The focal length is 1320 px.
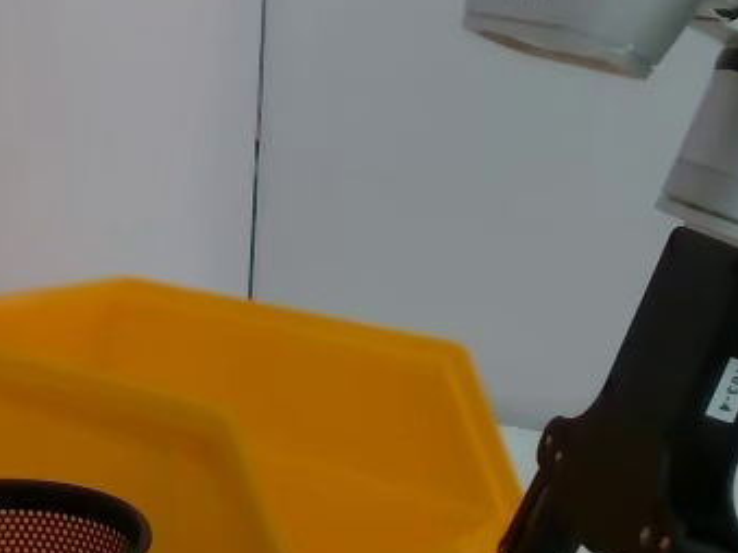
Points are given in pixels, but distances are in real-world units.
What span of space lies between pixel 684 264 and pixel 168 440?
0.550ft

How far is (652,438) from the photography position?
1.102 feet

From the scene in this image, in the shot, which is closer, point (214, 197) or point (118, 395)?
point (118, 395)

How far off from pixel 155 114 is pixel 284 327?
25.9 cm

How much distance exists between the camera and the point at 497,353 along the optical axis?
846 millimetres

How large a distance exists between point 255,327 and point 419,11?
352mm

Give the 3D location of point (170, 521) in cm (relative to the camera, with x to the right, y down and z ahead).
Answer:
(-6.2, 7.7, 41.4)

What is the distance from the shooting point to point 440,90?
0.836 m

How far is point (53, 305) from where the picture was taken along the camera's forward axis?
55.6cm

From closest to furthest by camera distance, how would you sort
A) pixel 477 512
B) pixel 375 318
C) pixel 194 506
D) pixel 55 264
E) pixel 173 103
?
pixel 194 506 → pixel 477 512 → pixel 55 264 → pixel 173 103 → pixel 375 318

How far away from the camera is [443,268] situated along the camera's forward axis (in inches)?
33.51

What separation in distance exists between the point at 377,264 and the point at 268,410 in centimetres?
33.2

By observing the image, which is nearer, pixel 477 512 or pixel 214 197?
pixel 477 512

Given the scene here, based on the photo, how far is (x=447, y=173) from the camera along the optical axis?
0.841 meters

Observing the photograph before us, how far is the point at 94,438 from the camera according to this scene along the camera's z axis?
430mm

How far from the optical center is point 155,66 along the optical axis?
2.450 feet

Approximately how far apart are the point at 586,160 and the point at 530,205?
0.145ft

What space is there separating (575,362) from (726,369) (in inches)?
19.83

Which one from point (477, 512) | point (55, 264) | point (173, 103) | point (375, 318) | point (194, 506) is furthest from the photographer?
point (375, 318)

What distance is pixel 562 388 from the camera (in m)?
0.834

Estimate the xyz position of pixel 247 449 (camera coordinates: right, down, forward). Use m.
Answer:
(-0.036, 0.052, 0.393)

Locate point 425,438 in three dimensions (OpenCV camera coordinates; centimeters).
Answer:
(2.2, 6.2, 50.3)
